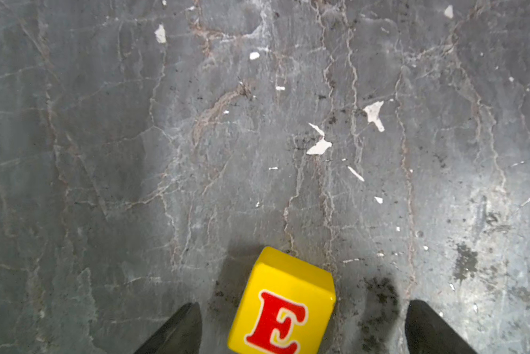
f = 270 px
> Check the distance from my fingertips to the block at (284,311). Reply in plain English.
The distance from the fingertips to the block at (284,311) is 0.016 meters.
